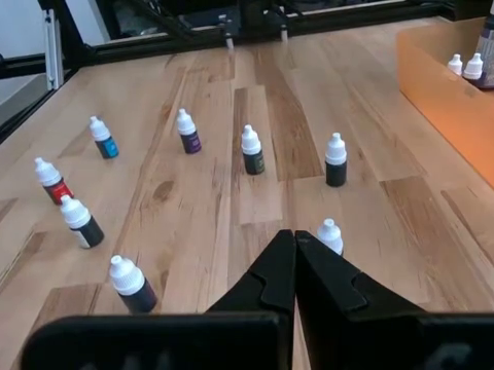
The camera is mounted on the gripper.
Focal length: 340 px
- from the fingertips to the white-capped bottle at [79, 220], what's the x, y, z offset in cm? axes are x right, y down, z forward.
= (-15.1, 0.8, 14.9)
